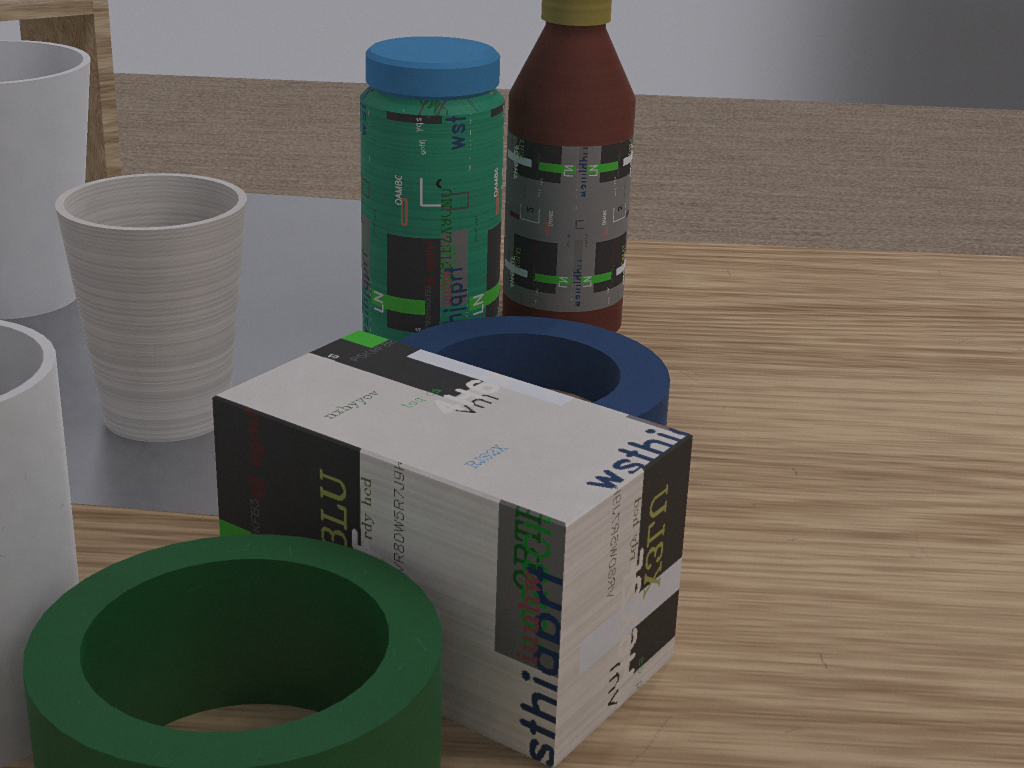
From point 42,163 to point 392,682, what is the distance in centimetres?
38.4

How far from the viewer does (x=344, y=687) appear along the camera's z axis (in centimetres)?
42.1

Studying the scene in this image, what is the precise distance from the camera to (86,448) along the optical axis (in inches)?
22.58

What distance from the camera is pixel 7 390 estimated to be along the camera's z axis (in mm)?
421

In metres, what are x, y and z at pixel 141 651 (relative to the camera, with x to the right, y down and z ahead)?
(-0.100, 0.072, 0.407)

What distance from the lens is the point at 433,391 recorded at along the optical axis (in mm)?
449

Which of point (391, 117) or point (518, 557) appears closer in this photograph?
point (518, 557)

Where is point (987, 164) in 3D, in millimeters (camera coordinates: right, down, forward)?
(1387, -640, 4421)

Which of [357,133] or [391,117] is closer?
[391,117]

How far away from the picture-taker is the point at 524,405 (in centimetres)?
44.2

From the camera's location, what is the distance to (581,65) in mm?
640

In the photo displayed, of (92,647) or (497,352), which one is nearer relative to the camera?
(92,647)

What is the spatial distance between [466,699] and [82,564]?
153 millimetres

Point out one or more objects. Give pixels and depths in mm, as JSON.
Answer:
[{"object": "cup", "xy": [156, 296], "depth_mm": 548}]

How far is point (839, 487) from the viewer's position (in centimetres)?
56.4

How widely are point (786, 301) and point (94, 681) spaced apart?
0.441 metres

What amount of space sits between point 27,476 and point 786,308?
435mm

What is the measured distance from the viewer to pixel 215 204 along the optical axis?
1.942 ft
